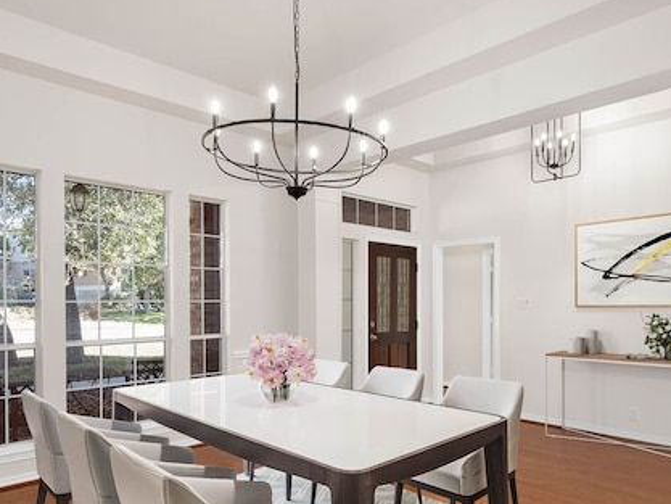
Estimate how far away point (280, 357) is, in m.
2.641
